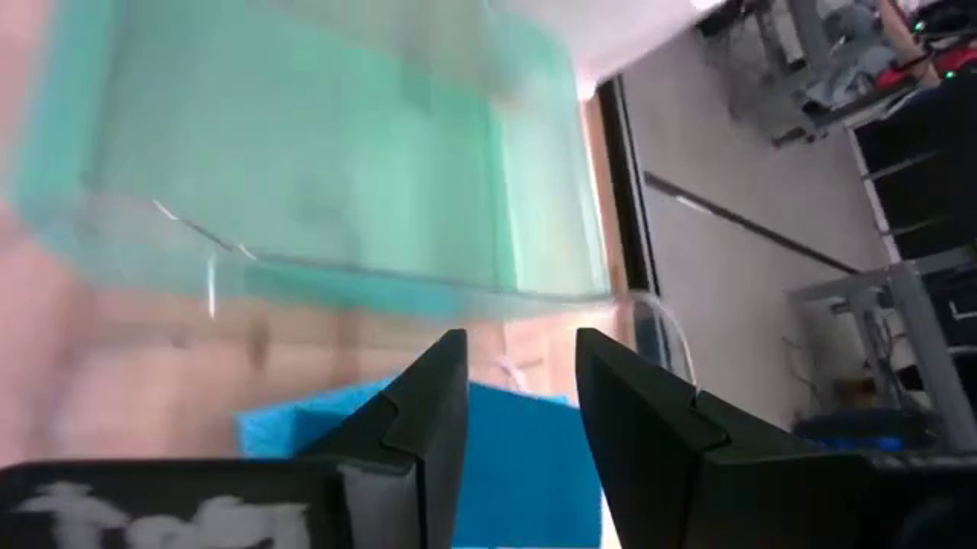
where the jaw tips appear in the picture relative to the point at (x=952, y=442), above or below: Above
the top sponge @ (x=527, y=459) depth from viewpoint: 223 millimeters
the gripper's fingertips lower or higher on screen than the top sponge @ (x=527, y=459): Higher
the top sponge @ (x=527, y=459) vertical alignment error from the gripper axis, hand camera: Down 100 millimeters
